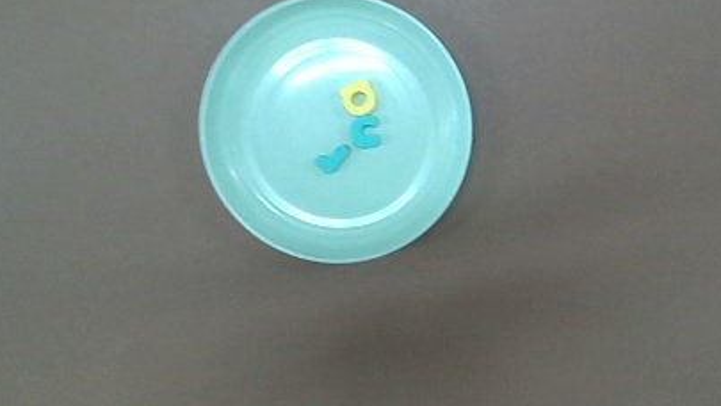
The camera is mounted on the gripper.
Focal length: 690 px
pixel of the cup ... Can't see any cup.
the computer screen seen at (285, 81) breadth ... No computer screen in view.
